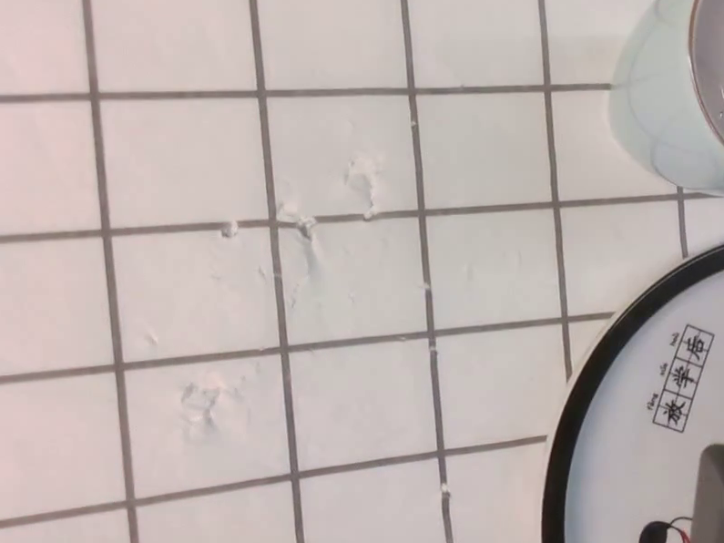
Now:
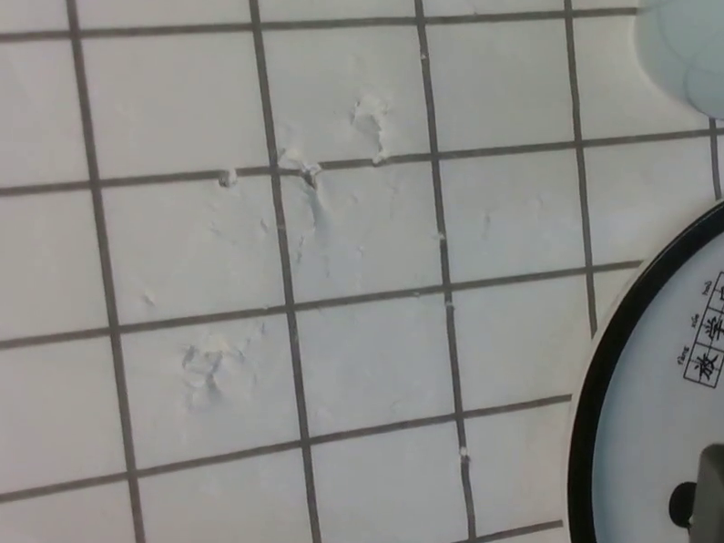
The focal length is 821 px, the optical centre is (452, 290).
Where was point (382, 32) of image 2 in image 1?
[377, 100]
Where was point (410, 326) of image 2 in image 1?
[396, 369]
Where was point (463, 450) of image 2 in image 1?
[443, 486]
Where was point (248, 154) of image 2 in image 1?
[249, 208]
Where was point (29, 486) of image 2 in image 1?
[34, 512]
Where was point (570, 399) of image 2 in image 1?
[545, 440]
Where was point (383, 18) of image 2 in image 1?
[378, 89]
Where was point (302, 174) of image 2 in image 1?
[299, 227]
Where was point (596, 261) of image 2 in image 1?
[570, 312]
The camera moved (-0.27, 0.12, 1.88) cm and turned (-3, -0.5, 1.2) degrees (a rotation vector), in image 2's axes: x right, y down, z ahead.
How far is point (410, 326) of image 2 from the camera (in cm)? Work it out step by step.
Match in image 1: (396, 369)
Lens distortion: small
Without the rotation = (396, 369) rotated by (3, 0.5, -1.2) degrees = (405, 327)
Parallax in x = 405 − 410 = -5 px, too small to triangulate
Depth ≈ 24.7 cm
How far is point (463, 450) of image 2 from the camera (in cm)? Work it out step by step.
Match in image 1: (443, 486)
Lens distortion: small
Without the rotation = (443, 486) rotated by (3, 0.5, -1.2) degrees = (454, 441)
Parallax in x = 454 − 463 = -9 px, too small to triangulate
Depth ≈ 25.3 cm
